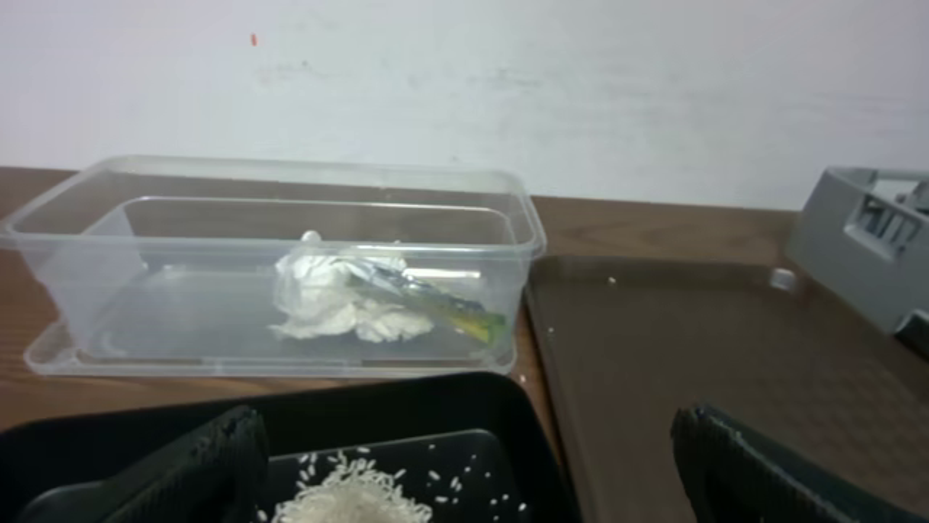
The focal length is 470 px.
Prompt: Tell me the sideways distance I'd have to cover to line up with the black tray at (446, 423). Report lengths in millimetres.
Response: 13 millimetres to the left

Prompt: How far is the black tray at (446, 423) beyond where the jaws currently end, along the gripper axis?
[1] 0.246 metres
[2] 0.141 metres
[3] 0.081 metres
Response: [2] 0.141 metres

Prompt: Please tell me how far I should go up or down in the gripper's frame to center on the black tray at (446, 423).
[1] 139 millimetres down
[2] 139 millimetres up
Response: [1] 139 millimetres down

